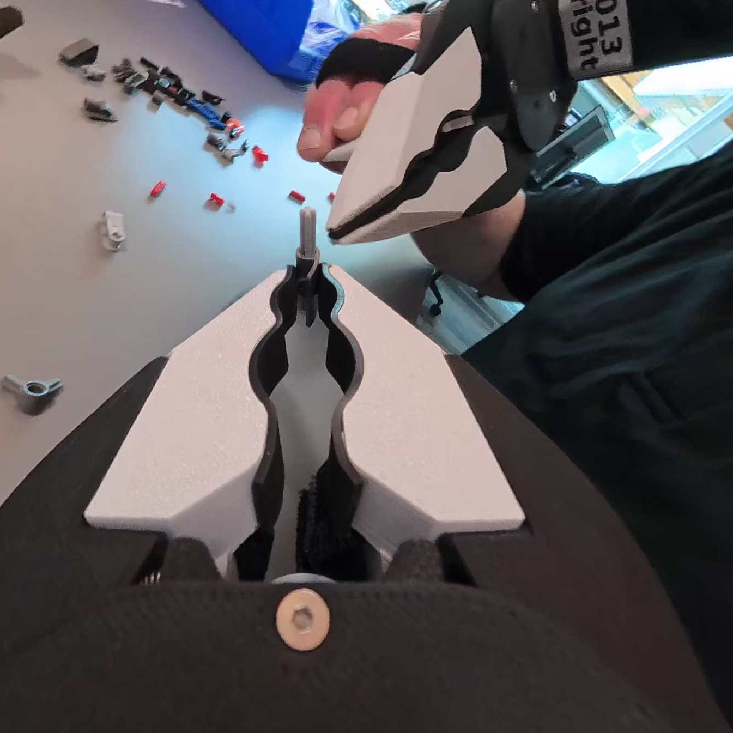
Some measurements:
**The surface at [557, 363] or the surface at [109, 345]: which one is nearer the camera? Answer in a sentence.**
The surface at [557, 363] and the surface at [109, 345] differ in depth, and the closer of them is the surface at [109, 345].

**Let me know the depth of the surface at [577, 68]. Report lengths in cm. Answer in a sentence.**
The surface at [577, 68] sits 20.9 centimeters from the camera.

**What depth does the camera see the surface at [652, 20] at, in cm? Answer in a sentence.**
Relative to the camera, the surface at [652, 20] sits at a depth of 17.6 centimeters.

